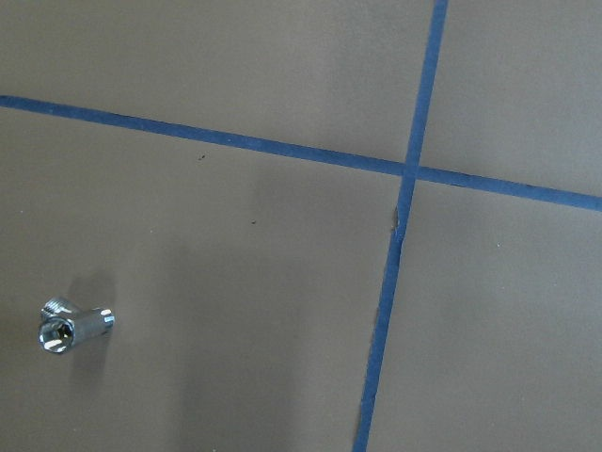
Prompt: What's the depth to pixel <306, 268>? Report lengths in meters. Leave out the unit.
Response: 0.333

Prompt: Give the depth of pixel <89, 425> relative to the camera. Report lengths in meters. Leave out the unit.
Response: 0.339

Prompt: Could you estimate how far pixel <177, 230> is from the camera? Report lengths in meters. Leave out the unit.
Response: 0.341

Prompt: How far does pixel <485, 346> lie from the point of view of this shot? Report lengths in meters. Leave out the unit.
Response: 0.322

Prompt: 0.2 meters — is pixel <446, 372> closer than that to the camera? Yes or no?
Response: No

Prompt: Estimate the distance that separates pixel <89, 425> and pixel <306, 268>. Report lengths in meters. Leave out the unit.
Response: 0.209

Prompt: Range to pixel <585, 335>? Report lengths in meters. Leave out the unit.
Response: 0.318

